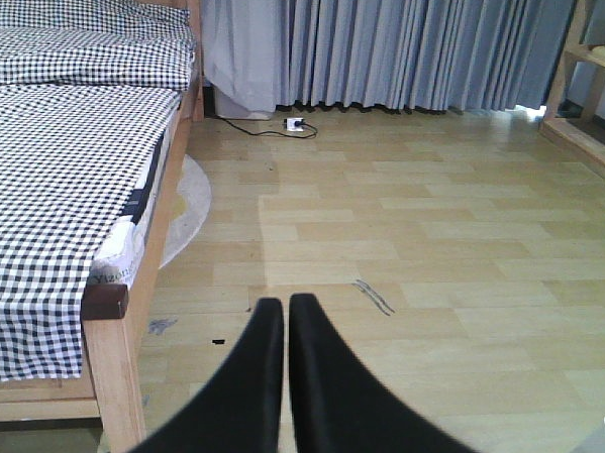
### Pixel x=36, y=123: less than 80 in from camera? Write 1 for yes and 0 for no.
1

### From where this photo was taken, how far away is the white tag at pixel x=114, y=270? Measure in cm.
87.4 cm

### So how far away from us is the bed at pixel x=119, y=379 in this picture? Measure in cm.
92.1 cm

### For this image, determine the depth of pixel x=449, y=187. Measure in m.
2.301 m

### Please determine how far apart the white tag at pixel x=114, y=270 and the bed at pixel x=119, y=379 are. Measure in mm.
208 mm

